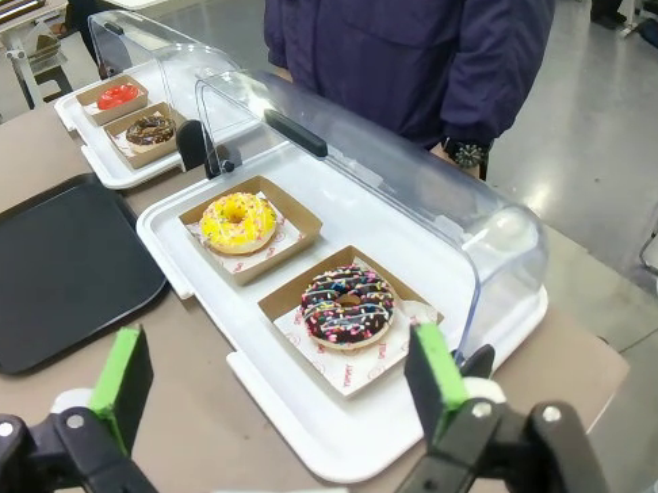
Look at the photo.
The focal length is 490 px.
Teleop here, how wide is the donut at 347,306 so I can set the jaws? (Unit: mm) About 90 millimetres
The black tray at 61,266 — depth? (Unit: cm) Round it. About 63 centimetres
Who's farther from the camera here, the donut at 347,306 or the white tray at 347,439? The donut
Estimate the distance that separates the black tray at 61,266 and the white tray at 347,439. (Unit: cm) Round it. About 44 centimetres
